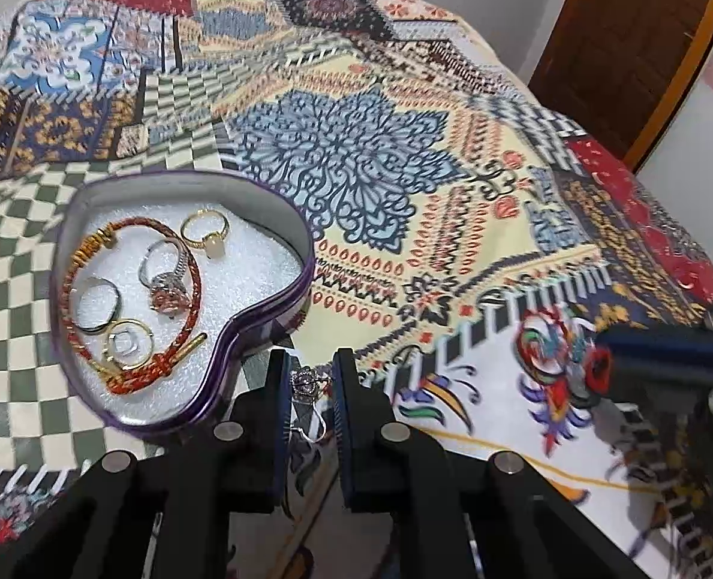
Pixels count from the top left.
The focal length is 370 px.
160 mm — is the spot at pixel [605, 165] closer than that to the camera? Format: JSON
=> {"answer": false}
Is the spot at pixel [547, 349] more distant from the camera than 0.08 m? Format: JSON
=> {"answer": true}
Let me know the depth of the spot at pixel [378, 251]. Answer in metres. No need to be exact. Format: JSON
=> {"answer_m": 0.16}
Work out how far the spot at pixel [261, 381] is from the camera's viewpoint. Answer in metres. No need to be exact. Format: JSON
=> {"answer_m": 0.13}
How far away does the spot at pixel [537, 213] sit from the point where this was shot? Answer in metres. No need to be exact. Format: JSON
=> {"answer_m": 0.16}
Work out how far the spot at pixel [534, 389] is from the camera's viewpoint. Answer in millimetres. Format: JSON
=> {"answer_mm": 108}
